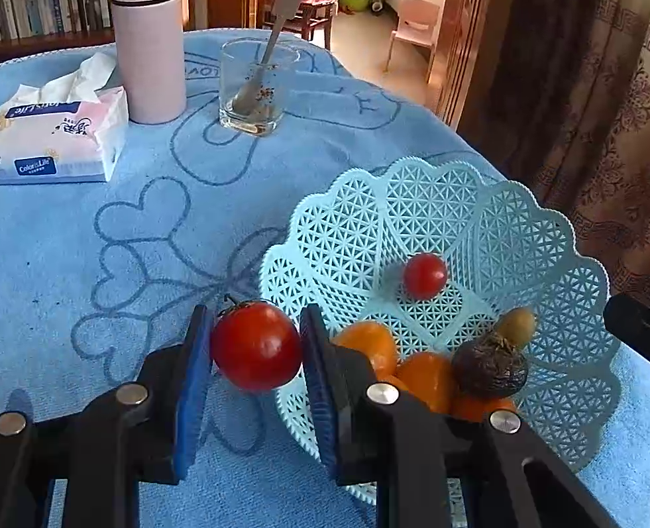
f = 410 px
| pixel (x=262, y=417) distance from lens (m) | 0.202 |
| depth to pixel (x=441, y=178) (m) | 0.264 |
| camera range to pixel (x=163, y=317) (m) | 0.227 |
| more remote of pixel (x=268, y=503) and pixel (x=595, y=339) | pixel (x=595, y=339) |
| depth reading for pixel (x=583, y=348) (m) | 0.212 |
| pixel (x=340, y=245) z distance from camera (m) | 0.252 |
